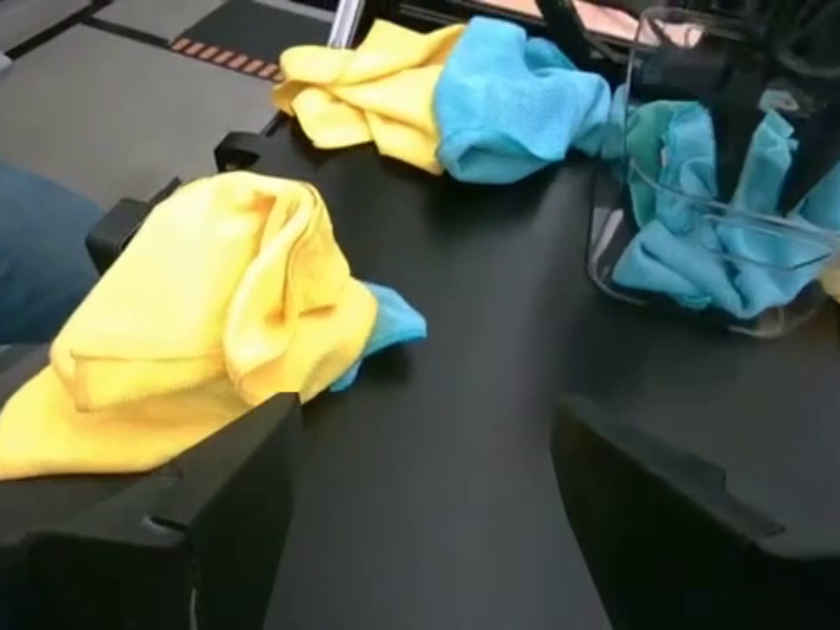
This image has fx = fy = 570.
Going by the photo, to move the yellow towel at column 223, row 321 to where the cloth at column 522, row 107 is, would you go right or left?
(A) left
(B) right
B
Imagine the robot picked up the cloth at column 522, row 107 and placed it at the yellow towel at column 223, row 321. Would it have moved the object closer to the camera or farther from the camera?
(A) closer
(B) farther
A
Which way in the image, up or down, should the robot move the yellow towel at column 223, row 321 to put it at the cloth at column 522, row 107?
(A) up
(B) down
A
